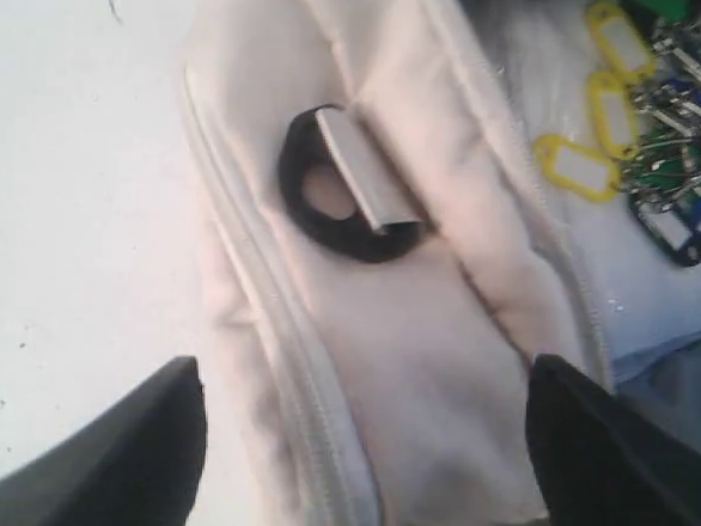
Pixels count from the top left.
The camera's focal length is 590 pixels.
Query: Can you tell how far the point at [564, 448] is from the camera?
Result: 10.2 cm
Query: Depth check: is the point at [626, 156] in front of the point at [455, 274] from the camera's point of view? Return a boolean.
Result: false
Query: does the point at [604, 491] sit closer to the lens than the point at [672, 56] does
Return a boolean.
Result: true
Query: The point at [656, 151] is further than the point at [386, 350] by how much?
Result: 13.5 cm
